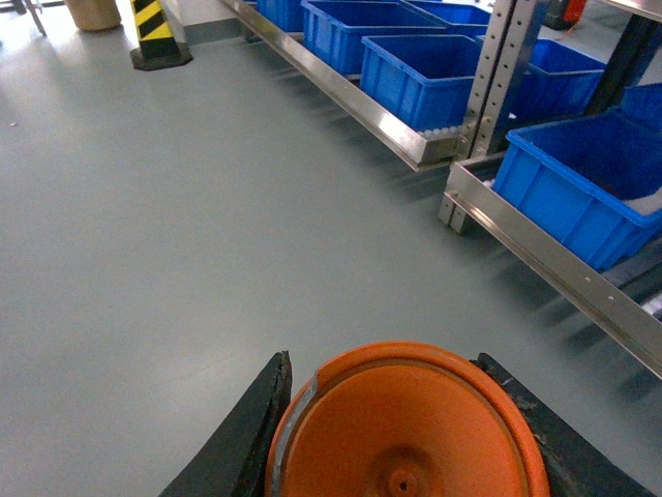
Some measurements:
Looking at this photo, what's the depth of pixel (183, 378) (cm)? Roughly is fine.
Answer:
111
Estimate the distance from the camera to the small orange cylinder cap at pixel (405, 425). Report lengths in cm. Roughly is fine.
Answer:
7
Where along the depth axis is pixel (454, 138), counting from the camera (cm)? Roughly is fine.
Answer:
127
pixel (318, 381) or pixel (493, 192) nearer to camera
Answer:
pixel (318, 381)
Compute the depth of pixel (472, 370) in camera coordinates. Report lengths in cm. Roughly is fine.
Answer:
7
